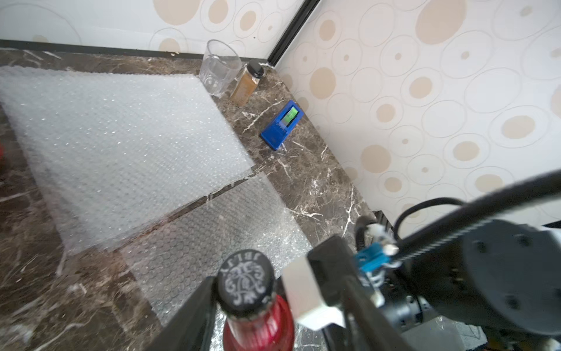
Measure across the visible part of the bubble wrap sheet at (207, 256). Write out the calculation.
True span ≈ 30.6 cm
Edges: (143, 292), (290, 212)
Span in the image = √((290 - 143)² + (292 - 212)²) = 167 px
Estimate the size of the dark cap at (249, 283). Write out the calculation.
True span ≈ 2.5 cm
Edges: (216, 283), (275, 283)
Span in the image = 275 - 216 = 59 px
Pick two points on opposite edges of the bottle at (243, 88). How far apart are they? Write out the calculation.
True span ≈ 11.3 cm
Edges: (235, 103), (258, 62)
Span in the image = √((258 - 235)² + (103 - 62)²) = 47 px
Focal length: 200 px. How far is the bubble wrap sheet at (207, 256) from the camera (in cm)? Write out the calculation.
Depth = focal length × true span / span in the image = 200 × 30.6 / 167 = 36.6 cm
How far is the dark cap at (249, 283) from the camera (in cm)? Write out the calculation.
Depth = focal length × true span / span in the image = 200 × 2.5 / 59 = 8.5 cm
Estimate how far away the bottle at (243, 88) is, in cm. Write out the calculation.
Depth = focal length × true span / span in the image = 200 × 11.3 / 47 = 48.1 cm
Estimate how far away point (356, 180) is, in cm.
80.9
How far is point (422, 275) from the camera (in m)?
0.15
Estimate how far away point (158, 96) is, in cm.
39.3
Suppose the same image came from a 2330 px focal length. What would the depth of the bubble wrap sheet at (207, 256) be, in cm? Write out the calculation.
Depth = focal length × true span / span in the image = 2330 × 30.6 / 167 = 426.9 cm
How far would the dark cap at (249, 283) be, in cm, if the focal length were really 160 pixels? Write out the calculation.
Depth = focal length × true span / span in the image = 160 × 2.5 / 59 = 6.8 cm
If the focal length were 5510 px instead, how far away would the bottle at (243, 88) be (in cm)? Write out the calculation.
Depth = focal length × true span / span in the image = 5510 × 11.3 / 47 = 1324.7 cm
